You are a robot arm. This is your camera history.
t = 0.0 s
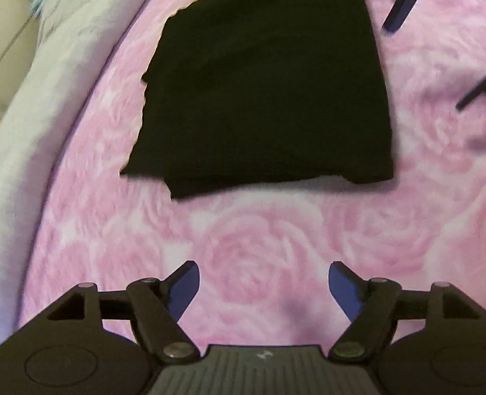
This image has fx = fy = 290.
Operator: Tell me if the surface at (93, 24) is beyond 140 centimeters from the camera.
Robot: no
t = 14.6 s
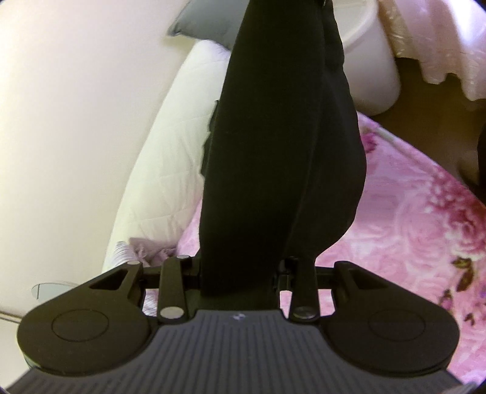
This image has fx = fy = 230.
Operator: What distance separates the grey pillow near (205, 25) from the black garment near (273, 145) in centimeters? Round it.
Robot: about 75 centimeters
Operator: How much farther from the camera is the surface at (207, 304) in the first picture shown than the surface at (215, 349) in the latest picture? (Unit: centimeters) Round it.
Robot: 22 centimeters
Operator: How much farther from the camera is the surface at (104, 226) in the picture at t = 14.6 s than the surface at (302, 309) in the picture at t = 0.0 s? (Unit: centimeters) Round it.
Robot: 72 centimeters
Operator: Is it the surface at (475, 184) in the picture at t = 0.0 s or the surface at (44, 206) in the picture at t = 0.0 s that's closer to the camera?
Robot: the surface at (475, 184) in the picture at t = 0.0 s
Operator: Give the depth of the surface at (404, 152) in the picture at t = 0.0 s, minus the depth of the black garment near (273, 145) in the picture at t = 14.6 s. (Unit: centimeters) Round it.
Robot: 13 centimeters
